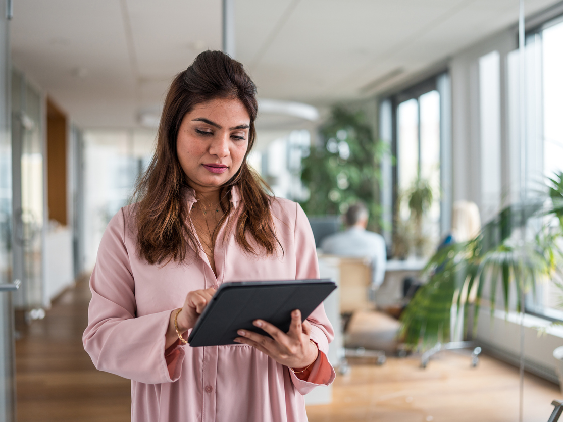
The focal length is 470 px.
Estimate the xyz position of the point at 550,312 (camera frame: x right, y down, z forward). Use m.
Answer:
(1.38, 0.52, 2.44)

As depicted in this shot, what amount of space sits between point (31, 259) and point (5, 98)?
369cm

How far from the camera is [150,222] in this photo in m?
1.06

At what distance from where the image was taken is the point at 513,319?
254cm

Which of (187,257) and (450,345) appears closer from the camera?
(187,257)

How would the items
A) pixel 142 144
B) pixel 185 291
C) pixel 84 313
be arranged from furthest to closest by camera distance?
pixel 142 144 → pixel 84 313 → pixel 185 291

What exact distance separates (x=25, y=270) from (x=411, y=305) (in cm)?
388

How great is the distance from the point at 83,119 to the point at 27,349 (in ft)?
14.1

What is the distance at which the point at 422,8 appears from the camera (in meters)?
2.38

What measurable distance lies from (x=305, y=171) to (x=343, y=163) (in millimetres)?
875

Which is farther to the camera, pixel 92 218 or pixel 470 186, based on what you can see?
pixel 92 218

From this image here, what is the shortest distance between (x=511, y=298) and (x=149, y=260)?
7.13 feet

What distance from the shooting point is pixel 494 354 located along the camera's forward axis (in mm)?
2630

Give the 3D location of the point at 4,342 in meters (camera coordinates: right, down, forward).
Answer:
(-1.00, 0.48, 1.67)

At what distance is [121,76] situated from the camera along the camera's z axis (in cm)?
427

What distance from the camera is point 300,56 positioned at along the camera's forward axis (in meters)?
2.36

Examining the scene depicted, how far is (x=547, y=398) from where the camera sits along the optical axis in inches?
91.9

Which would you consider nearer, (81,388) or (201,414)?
(201,414)

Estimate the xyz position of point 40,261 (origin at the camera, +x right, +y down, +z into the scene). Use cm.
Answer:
(-268, 56, 514)

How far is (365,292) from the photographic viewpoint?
3.48 metres

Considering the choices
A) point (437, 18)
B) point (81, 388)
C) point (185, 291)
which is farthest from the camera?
point (81, 388)

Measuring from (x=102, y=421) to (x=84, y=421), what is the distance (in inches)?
4.0

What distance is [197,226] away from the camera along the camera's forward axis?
114 centimetres
